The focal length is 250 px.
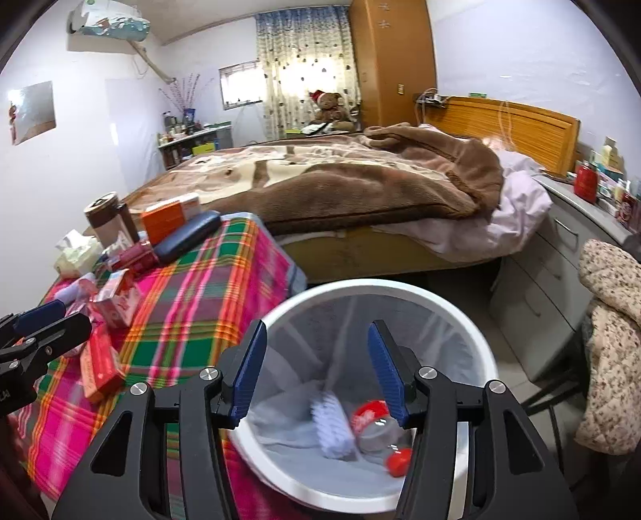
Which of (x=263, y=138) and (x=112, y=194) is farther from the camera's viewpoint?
(x=263, y=138)

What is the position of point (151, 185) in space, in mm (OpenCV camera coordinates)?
(-858, -424, 1048)

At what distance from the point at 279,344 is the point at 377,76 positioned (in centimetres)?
204.1

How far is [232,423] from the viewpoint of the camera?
63 mm

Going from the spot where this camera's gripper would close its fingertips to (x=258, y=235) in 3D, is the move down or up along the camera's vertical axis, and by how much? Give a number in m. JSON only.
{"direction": "up", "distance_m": 0.092}

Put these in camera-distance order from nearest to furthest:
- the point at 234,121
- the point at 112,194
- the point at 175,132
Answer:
1. the point at 112,194
2. the point at 175,132
3. the point at 234,121

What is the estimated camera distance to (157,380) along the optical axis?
193mm

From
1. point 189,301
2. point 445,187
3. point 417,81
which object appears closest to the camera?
point 189,301

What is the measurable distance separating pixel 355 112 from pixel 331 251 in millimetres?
2254

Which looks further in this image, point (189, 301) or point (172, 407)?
point (189, 301)

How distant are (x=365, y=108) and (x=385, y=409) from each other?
2.478 meters

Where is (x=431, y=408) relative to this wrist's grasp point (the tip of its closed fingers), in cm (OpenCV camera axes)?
(3.4, 0.6, -7.1)

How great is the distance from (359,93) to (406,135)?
1.496 meters

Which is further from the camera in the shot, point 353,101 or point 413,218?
point 353,101

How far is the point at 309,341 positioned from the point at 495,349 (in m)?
0.767

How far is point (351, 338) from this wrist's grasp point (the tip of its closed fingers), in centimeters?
19.7

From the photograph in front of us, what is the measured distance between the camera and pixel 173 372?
0.662 ft

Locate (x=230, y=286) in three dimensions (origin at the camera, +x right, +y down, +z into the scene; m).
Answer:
(-0.107, 0.028, 0.305)

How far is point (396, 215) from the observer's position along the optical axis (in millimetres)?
595

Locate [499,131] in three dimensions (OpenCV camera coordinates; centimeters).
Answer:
(96.6, -70.1, 86.9)

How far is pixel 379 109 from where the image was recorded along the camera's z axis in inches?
64.59

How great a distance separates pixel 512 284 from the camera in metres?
0.639

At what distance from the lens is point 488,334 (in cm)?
71.5

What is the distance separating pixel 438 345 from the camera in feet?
0.808

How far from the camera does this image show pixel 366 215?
612 millimetres

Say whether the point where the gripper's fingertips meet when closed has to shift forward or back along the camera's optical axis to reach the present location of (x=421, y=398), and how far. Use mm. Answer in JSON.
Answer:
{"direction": "back", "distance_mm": 62}

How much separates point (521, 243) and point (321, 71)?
253.8 cm
